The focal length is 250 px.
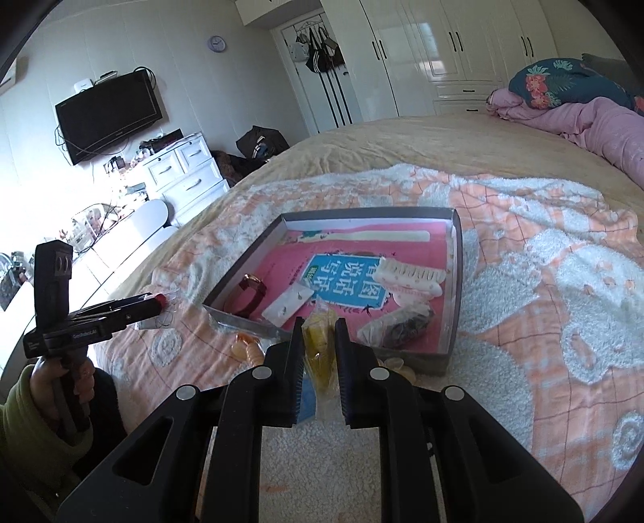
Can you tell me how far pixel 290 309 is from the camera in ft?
0.954

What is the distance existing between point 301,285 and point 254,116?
262.5 centimetres

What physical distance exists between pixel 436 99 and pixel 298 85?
6.245 feet

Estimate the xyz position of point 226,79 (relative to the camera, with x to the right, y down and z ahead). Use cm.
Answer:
(-93.4, -185.9, 182.9)

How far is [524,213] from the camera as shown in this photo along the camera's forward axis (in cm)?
27.8

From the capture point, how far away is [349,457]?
14.7 centimetres

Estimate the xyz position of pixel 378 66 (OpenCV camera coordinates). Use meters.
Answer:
(0.587, -1.991, 1.830)

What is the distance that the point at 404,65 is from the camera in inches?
67.90

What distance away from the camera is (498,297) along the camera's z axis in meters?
0.211

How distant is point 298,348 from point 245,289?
28.0cm

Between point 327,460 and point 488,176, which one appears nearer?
point 327,460

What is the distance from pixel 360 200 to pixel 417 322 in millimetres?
328

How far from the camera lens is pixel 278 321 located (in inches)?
11.09

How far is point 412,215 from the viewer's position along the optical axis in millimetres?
341

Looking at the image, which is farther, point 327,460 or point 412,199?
point 412,199

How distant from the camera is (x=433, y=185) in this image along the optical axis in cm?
40.4

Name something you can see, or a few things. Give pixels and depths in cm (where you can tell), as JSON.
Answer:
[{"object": "dark red bangle", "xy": [252, 296]}, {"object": "pink book cover", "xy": [362, 250], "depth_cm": 35.0}, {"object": "small white card", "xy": [288, 308], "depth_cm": 29.3}]

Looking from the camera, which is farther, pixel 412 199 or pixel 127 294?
pixel 127 294
